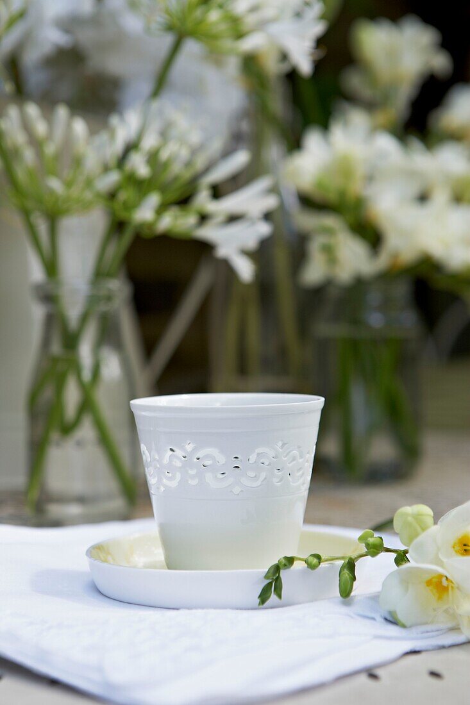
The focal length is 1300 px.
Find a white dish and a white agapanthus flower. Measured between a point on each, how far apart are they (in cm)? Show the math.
White dish: pixel (211, 587), depth ≈ 52.2 cm
White agapanthus flower: pixel (181, 184), depth ≈ 79.2 cm
Difference in the image plane ≈ 19.8 cm
Depth difference = 79.2 - 52.2 = 27.0 cm
Distance = √(difference in the image plane² + depth difference²) = √(19.8² + 27.0²) = 33.5 cm
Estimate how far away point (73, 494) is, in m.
0.826
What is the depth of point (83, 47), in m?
0.909
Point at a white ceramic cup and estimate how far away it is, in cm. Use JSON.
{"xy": [228, 475], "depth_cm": 53.3}
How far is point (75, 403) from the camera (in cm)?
83.7
